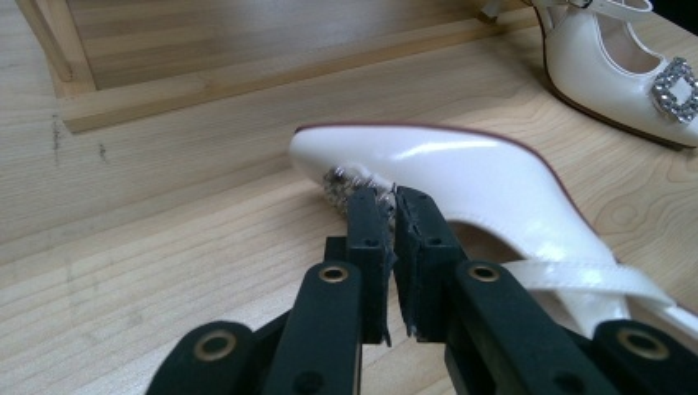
Distance to the surface at (570,22) exceeds distance to the surface at (282,191) by how much? Measure in inches. Close to 2.7 inches.
What's the depth of the surface at (40,89) in this frame? Measure in inches. Approximately 8.6 inches.
Which is more close to camera, the surface at (423,132) or the surface at (621,267)? The surface at (621,267) sits closer.
the surface at (425,66) further than 30 inches from cam
Yes or no? no
Give me the range from the camera to the surface at (484,46). Measure in inches. 13.1 inches from the camera.
